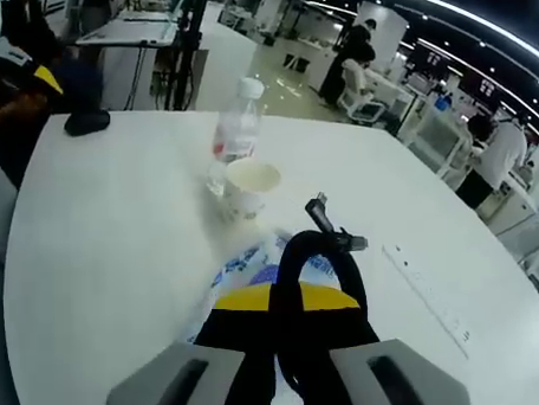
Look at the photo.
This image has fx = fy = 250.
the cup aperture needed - 0.059 meters
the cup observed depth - 0.311 meters
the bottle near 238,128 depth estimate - 0.323 meters
